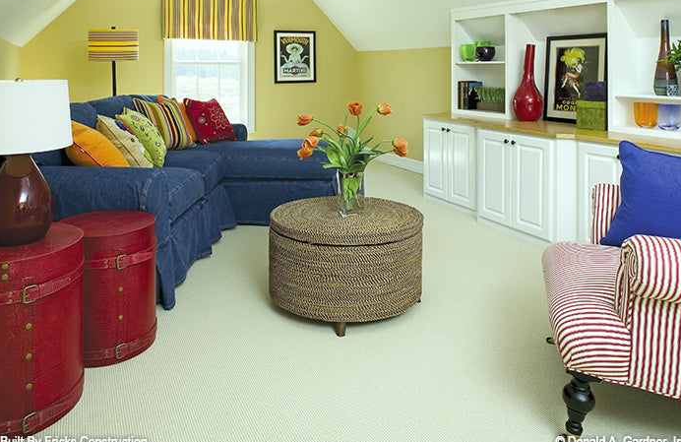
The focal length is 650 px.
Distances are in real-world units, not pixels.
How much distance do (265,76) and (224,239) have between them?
3.81 metres

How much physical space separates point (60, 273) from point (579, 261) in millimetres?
1750

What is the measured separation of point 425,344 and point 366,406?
585 millimetres

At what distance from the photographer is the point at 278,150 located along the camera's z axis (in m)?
4.78

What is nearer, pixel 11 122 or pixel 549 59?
pixel 11 122

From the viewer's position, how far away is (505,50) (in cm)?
506

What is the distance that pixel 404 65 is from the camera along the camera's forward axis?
23.7ft

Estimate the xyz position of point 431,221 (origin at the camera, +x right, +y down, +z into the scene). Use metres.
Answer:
(0.68, 0.00, 4.89)

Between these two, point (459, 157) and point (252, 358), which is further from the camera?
point (459, 157)

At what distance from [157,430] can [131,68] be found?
225 inches

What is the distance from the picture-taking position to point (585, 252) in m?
2.43

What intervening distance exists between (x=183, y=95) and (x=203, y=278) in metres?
4.30

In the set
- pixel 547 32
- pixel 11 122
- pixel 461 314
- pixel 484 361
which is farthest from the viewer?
pixel 547 32

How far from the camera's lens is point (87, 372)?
2431 mm

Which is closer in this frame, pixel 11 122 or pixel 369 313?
pixel 11 122

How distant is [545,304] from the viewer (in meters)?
3.13

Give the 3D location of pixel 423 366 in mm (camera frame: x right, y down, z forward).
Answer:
(317, 556, 2508)

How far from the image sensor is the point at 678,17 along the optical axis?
3757 millimetres

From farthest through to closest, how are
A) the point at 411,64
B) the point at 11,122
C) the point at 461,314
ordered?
1. the point at 411,64
2. the point at 461,314
3. the point at 11,122

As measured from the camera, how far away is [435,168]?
219 inches

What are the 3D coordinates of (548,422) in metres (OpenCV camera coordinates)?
(0.66, 0.64, 2.10)

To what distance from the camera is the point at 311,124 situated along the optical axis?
8015mm

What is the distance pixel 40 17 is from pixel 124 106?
202cm
